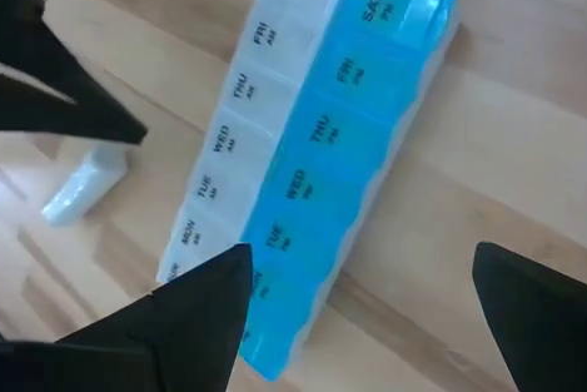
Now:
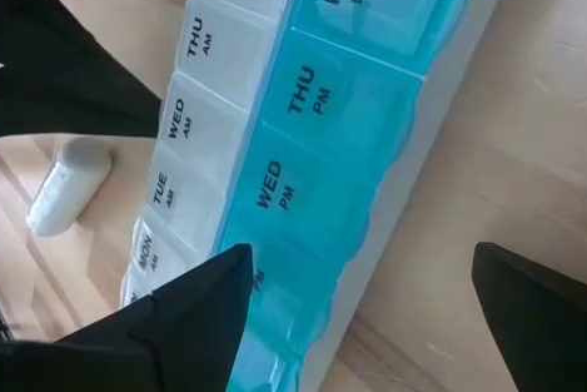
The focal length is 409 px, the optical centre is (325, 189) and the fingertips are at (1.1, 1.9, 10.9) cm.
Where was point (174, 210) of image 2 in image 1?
[217, 201]
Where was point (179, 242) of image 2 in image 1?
[220, 224]
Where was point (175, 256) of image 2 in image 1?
[217, 234]
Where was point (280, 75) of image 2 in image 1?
[305, 118]
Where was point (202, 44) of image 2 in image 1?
[245, 91]
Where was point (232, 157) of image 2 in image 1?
[265, 166]
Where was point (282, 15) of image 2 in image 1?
[305, 80]
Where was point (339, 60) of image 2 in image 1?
[344, 113]
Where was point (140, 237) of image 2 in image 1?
[183, 221]
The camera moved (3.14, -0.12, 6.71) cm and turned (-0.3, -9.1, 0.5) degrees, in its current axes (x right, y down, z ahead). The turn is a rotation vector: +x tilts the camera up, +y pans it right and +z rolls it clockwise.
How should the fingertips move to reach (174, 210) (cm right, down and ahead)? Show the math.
Match in image 1: (217, 201)
Lens distortion: small
With the camera's turn undone = (217, 201) rotated by (0.3, 9.1, -0.5) degrees = (284, 199)
Shift in x = 284 - 174 = 110 px
Pixels from centre = 284 - 325 = -41 px
Depth = (focal length * move right - pixels from centre * move ahead) / shift = (409 * 3.14 - (-41) * 6.71) / 110 = (1284.26 - (-275.11)) / 110 = 1559.37 / 110 = 14.2 cm
Right of the camera = (x - centre x) * depth / focal length = (174 - 325) * 14.2 / 409 = -5.2 cm
Down from the camera = (y - centre y) * depth / focal length = (210 - 189) * 14.2 / 409 = 0.7 cm
Offset = (right, down, depth) - fingertips = (-5.2, 0.7, 14.2) - (1.1, 1.9, 10.9) = (-6.3, -1.2, 3.3) cm
Is that point where the fingertips would close? no
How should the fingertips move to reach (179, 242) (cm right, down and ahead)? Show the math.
Match in image 1: (220, 224)
Lens distortion: small
With the camera's turn undone = (220, 224) rotated by (0.3, 9.1, -0.5) degrees = (287, 222)
Shift in x = 287 - 179 = 108 px
Pixels from centre = 287 - 325 = -38 px
Depth = (focal length * move right - pixels from centre * move ahead) / shift = (409 * 3.14 - (-38) * 6.71) / 108 = (1284.26 - (-254.98)) / 108 = 1539.24 / 108 = 14.3 cm
Right of the camera = (x - centre x) * depth / focal length = (179 - 325) * 14.3 / 409 = -5.1 cm
Down from the camera = (y - centre y) * depth / focal length = (242 - 189) * 14.3 / 409 = 1.9 cm
Offset = (right, down, depth) - fingertips = (-5.1, 1.9, 14.3) - (1.1, 1.9, 10.9) = (-6.2, 0.0, 3.4) cm
Is that point where the fingertips would close? no
